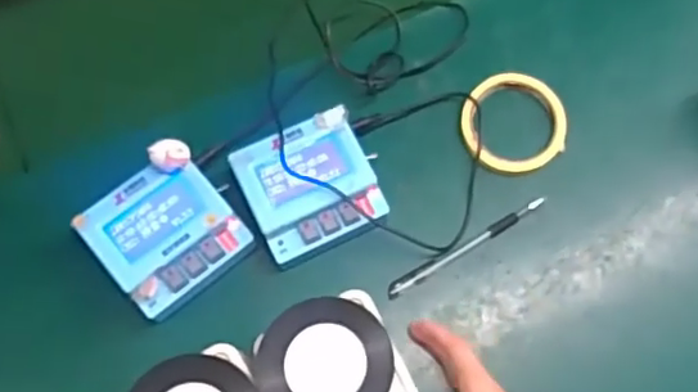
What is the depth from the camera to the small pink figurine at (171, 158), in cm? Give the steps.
Edges: (147, 155), (191, 155)
Actual size across the view ≈ 3.5 cm
Apparent size = 191 - 147 = 44 px
Focal length ≈ 740 px
Distance from the camera = focal length * actual size / apparent size = 740 * 3.5 / 44 = 58.9 cm
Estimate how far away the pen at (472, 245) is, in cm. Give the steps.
Edges: (388, 293), (545, 197)
Actual size across the view ≈ 15.7 cm
Apparent size = sqrt((545 - 388)^2 + (293 - 197)^2) = 184 px
Distance from the camera = focal length * actual size / apparent size = 740 * 15.7 / 184 = 63.1 cm
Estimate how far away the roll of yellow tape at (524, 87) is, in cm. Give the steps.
Edges: (459, 123), (568, 123)
Actual size across the view ≈ 9.8 cm
Apparent size = 568 - 459 = 109 px
Distance from the camera = focal length * actual size / apparent size = 740 * 9.8 / 109 = 66.5 cm
